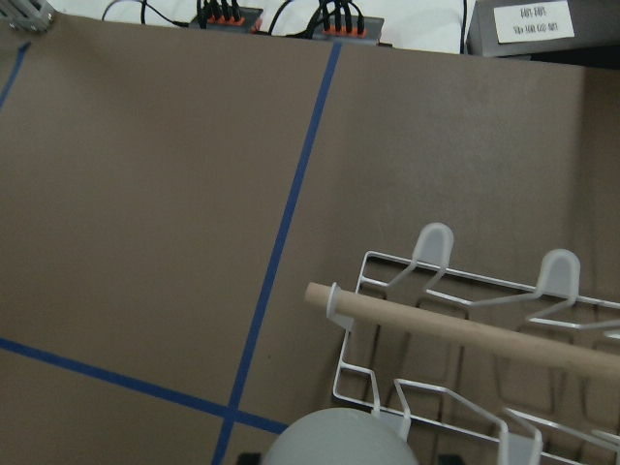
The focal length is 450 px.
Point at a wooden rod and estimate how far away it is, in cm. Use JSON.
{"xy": [586, 362], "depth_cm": 21.0}
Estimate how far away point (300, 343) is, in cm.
40.8
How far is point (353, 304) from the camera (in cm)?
23.6
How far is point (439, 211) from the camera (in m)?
0.421
